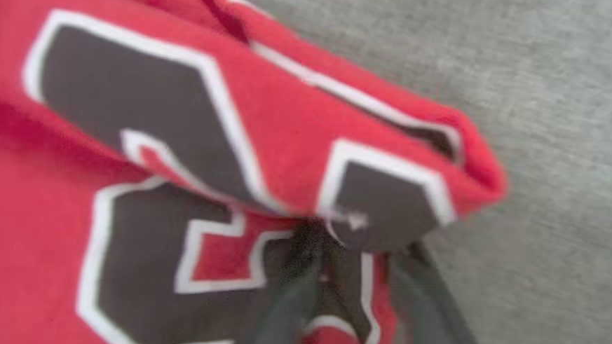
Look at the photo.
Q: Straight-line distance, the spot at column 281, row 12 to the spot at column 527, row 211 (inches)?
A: 2.9 inches
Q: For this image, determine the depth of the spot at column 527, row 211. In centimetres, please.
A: 7.5 centimetres
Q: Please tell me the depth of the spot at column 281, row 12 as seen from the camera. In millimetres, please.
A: 81 millimetres
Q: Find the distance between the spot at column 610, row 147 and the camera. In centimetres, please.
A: 6.8 centimetres
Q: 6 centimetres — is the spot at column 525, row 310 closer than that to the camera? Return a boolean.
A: false
